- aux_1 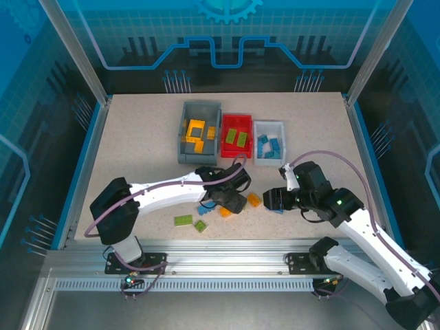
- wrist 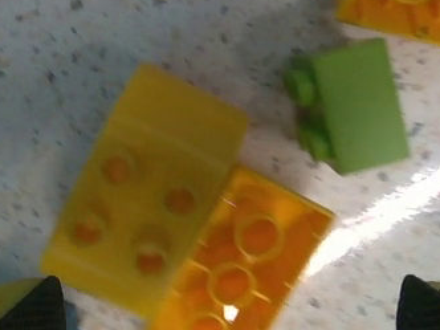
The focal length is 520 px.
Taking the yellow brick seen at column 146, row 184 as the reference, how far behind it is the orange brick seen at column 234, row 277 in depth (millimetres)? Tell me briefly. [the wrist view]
Around 28 mm deeper.
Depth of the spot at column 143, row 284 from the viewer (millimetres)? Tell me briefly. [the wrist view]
About 127 mm.
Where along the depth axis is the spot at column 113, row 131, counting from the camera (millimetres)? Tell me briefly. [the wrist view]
Depth: 120 mm.
